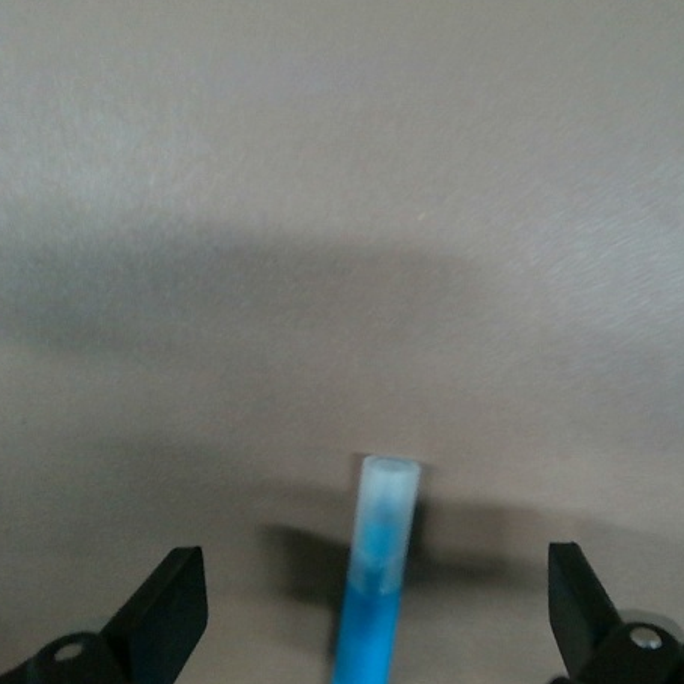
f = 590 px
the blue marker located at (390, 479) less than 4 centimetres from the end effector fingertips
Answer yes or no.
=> Yes.
